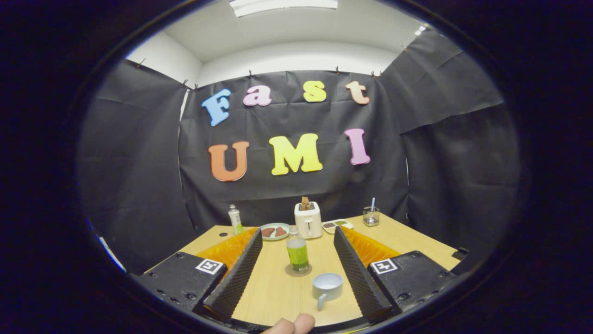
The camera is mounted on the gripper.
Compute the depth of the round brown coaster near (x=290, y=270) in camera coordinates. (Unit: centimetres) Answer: ~39.9 cm.
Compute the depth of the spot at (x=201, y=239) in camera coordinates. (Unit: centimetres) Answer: ~57.5 cm.
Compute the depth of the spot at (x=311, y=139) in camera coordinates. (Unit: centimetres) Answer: ~101.5 cm.
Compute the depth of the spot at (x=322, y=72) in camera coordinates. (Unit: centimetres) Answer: ~105.3 cm.
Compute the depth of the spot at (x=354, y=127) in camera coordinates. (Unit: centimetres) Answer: ~104.2 cm.
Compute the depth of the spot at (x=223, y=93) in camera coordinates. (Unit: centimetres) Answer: ~96.7 cm.
